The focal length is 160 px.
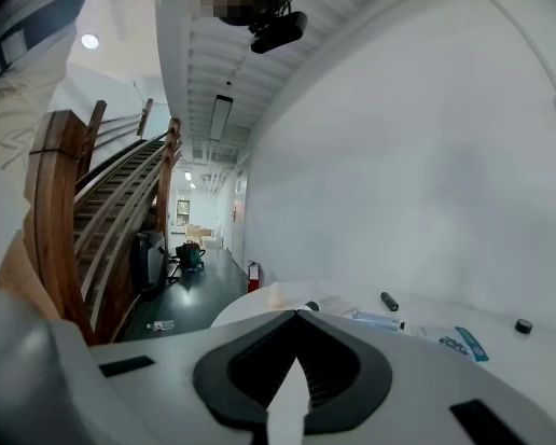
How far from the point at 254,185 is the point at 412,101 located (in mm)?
1939

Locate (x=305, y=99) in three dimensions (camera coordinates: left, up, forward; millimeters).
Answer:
(-201, 1012, 1145)

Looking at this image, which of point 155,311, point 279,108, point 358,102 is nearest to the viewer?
point 358,102

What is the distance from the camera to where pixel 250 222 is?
2.266 metres

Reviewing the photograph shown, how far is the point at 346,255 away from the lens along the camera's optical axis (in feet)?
2.446

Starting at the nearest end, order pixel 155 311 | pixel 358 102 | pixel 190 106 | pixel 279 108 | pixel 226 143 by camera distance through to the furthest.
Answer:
1. pixel 358 102
2. pixel 155 311
3. pixel 279 108
4. pixel 190 106
5. pixel 226 143

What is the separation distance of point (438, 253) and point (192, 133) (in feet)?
12.080

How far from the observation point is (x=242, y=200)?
2733 millimetres

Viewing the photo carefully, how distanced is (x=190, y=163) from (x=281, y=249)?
339.5cm

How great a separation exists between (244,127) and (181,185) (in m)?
2.123

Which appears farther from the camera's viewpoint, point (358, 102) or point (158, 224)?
point (158, 224)

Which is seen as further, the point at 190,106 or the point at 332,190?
the point at 190,106

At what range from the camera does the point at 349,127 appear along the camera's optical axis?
2.441ft

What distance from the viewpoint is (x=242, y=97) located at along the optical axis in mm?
1844

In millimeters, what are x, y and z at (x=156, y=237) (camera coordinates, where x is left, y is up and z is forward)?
(1374, -156, 1635)

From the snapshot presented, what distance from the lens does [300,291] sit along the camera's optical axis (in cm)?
45.1

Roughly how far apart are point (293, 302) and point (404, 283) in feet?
1.427

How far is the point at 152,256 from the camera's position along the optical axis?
59.52 inches

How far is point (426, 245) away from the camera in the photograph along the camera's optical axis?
41.3cm

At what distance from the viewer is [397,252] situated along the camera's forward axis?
51.1cm

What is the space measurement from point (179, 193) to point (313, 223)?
12.305ft

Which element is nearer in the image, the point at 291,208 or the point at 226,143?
the point at 291,208

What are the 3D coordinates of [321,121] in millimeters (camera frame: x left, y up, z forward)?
(-274, 676, 956)
